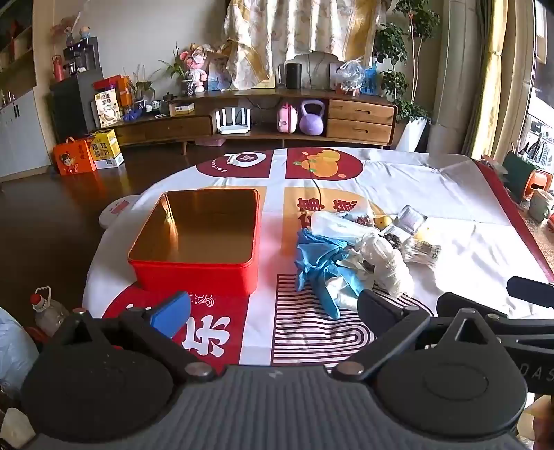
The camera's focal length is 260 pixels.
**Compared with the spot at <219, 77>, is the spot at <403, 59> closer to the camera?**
Yes.

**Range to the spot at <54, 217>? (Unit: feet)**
4.5 feet.

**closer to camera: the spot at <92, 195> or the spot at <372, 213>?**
The spot at <372, 213>.

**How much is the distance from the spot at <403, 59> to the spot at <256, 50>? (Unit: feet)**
3.6 feet.

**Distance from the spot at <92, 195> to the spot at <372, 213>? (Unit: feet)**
6.2 feet.

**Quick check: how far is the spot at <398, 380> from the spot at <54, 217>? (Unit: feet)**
6.9 feet.

